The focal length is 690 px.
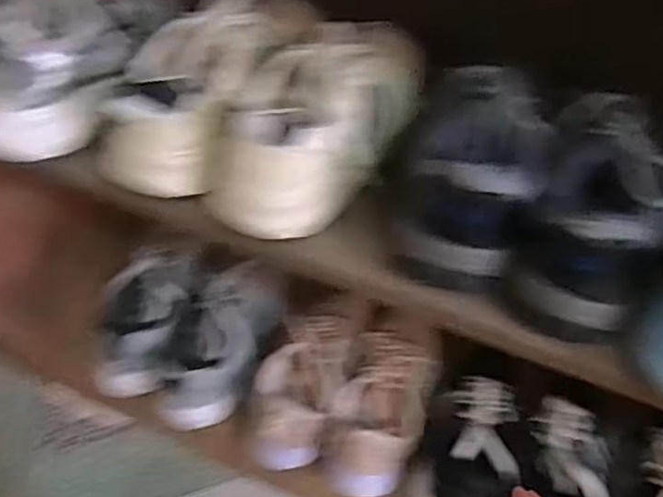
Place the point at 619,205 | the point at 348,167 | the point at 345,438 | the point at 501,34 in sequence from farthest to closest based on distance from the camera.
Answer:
1. the point at 501,34
2. the point at 345,438
3. the point at 348,167
4. the point at 619,205

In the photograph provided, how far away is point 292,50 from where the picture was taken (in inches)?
20.62

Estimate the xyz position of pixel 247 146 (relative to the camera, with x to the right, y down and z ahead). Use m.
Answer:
(-0.059, -0.071, 0.479)

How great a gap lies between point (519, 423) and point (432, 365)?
5.48 inches

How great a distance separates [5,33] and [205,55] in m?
0.15

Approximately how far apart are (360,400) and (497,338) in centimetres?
28.7

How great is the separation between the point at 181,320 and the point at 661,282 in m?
0.54

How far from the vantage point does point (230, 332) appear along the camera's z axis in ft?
2.55

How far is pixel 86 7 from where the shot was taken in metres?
0.53

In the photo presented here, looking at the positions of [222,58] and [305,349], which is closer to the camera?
[222,58]

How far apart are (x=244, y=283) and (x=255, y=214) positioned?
1.241ft

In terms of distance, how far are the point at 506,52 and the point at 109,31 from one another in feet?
1.91

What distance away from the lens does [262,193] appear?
498 mm

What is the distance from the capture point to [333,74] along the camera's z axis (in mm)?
501

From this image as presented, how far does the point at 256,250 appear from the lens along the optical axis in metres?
0.53

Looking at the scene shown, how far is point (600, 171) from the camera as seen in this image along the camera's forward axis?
47.1 centimetres

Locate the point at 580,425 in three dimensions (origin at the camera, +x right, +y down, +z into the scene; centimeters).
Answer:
(26.8, 19.1, 74.4)

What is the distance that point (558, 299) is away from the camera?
47.6 centimetres

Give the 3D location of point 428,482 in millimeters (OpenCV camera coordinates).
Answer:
(104, 252, 739)

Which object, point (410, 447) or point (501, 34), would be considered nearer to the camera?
point (410, 447)

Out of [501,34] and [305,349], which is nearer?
[305,349]

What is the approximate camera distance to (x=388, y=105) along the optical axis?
0.54 m

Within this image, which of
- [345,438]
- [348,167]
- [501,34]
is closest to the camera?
[348,167]
